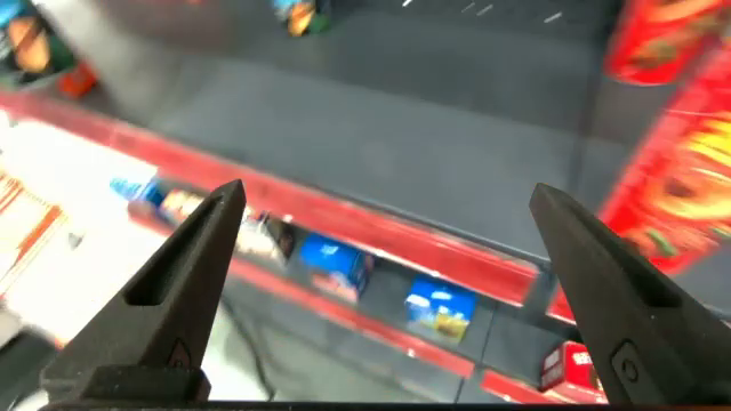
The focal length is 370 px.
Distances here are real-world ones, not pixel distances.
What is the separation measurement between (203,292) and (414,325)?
0.621 metres

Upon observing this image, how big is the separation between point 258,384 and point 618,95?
4.000 feet

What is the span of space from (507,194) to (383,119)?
0.145 meters

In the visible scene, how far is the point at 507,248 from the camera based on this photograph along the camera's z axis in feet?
0.962

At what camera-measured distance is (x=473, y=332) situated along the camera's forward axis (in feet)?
2.172

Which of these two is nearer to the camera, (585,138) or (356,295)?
(585,138)

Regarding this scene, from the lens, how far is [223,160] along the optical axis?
0.377m

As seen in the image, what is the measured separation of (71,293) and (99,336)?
184.7 cm

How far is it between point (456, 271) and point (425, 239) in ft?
0.124

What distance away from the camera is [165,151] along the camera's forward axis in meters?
0.396

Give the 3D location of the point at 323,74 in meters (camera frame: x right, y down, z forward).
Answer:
(-0.047, -0.148, 0.433)

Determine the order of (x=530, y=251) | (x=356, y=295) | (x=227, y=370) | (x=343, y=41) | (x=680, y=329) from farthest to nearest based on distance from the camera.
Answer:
(x=227, y=370), (x=356, y=295), (x=343, y=41), (x=530, y=251), (x=680, y=329)

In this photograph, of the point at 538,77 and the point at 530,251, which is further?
the point at 538,77

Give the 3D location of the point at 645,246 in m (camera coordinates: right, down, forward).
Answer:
(0.191, 0.029, 0.253)

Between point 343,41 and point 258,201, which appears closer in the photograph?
point 258,201

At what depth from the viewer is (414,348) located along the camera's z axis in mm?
673

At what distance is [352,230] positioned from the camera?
0.340 metres

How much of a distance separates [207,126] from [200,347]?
0.362 meters

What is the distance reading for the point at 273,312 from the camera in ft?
3.747

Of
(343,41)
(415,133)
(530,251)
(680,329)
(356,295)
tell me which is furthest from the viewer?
(356,295)

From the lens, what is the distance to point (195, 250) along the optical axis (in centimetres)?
9.0

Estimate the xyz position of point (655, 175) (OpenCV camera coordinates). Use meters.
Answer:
(0.172, -0.016, 0.221)

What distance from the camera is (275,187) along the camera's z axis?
35.5cm
